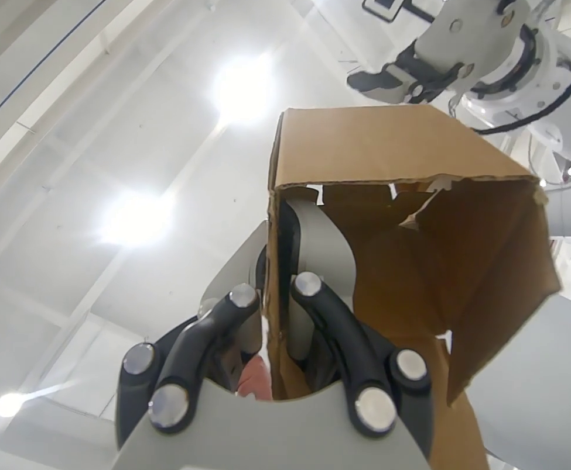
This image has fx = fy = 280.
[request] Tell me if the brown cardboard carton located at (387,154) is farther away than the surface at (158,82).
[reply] No.
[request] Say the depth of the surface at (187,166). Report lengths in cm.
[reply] 380.6 centimeters.
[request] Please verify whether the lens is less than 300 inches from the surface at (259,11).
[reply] Yes.
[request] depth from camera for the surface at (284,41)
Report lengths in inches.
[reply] 152.3 inches.
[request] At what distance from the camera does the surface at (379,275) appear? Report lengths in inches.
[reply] 7.2 inches.
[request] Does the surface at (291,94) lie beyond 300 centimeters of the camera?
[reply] Yes.
